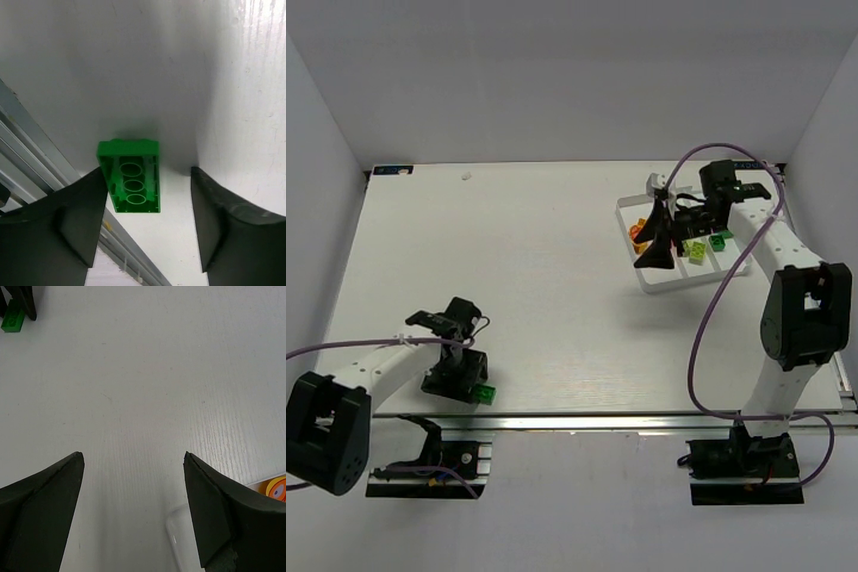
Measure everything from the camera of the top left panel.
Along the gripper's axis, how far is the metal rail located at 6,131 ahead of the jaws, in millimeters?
12 millimeters
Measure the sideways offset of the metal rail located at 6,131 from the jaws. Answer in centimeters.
left by 8.4 centimeters
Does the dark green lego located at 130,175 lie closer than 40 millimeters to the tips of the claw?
yes
